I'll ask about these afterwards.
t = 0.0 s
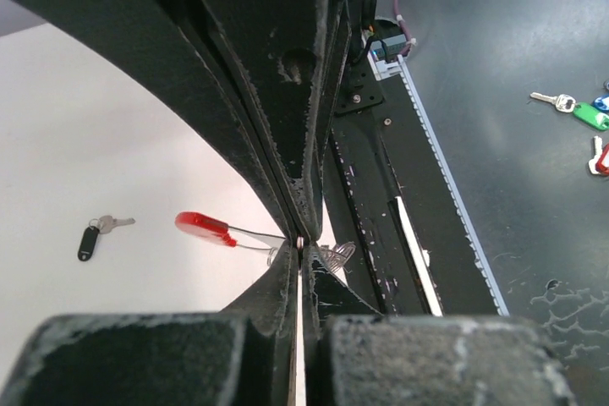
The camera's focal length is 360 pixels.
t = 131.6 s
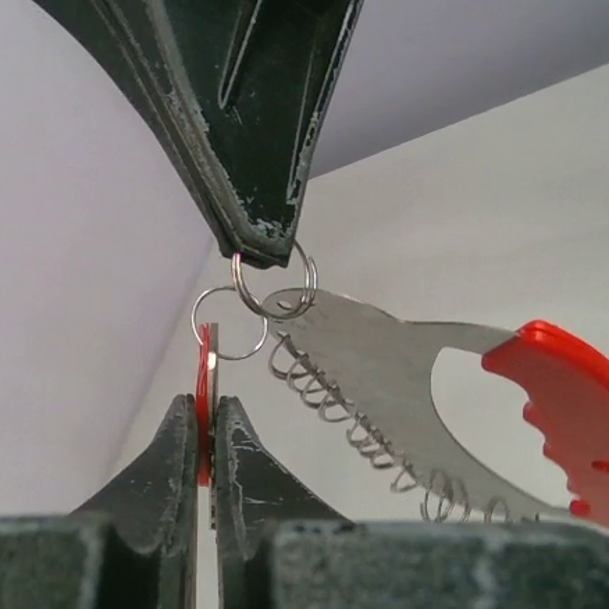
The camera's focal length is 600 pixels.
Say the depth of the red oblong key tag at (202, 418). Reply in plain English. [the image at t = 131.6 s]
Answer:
It's 5.0 in away.
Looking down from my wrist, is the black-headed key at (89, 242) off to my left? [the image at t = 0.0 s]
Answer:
Yes
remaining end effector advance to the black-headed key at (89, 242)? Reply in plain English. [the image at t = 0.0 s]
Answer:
Close to 7.5 in.
